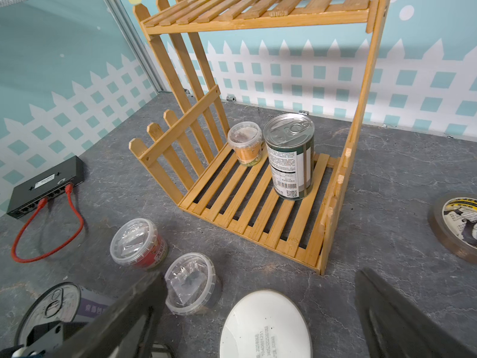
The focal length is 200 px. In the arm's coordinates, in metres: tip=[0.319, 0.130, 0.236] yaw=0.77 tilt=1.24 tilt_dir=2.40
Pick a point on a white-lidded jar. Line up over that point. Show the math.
White-lidded jar: at (264, 329)
Going straight down, the gripper lands at: (282, 334)
Offset right in the image ≈ -0.017 m
Offset up in the image ≈ 0.004 m
Image right, in the arm's axes = (cos(yaw), sin(yaw)) = (cos(0.77), sin(0.77)) = (0.718, 0.696)
Image up, in the arm's axes = (-sin(yaw), cos(yaw)) = (-0.696, 0.718)
Move = offset right × image right + offset up × image up = -0.017 × (0.718, 0.696) + 0.004 × (-0.696, 0.718) = (-0.015, -0.009) m
New position = tip + move = (0.319, 0.130) + (-0.015, -0.009) = (0.304, 0.121) m
Length of the move = √((-0.015)² + (-0.009)²) = 0.017 m
Lined up to begin with (within 0.02 m)? 0.017 < 0.02, so yes
